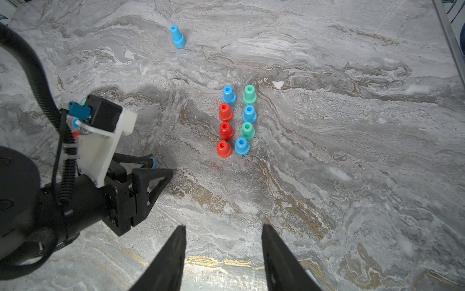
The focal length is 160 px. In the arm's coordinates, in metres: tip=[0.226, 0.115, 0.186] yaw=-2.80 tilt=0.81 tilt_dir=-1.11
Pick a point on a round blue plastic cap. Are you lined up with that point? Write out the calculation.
Round blue plastic cap: pixel (243, 147)
Spot straight below the gripper: (240, 216)
Error right in the image ≈ 0.008 m
Error up in the image ≈ 0.096 m
Image right, in the arm's axes = (cos(yaw), sin(yaw)) = (cos(-2.80), sin(-2.80)) = (-0.942, -0.335)
Image up, in the arm's axes = (-sin(yaw), cos(yaw)) = (0.335, -0.942)
Move = error right × image right + error up × image up = 0.008 × (-0.942, -0.335) + 0.096 × (0.335, -0.942) = (0.025, -0.093) m
New position = tip + move = (0.226, 0.115) + (0.025, -0.093) = (0.251, 0.022) m
Length of the move = √(0.025² + (-0.093)²) = 0.096 m
Lined up (within 0.02 m)? 0.096 ≥ 0.02, so no
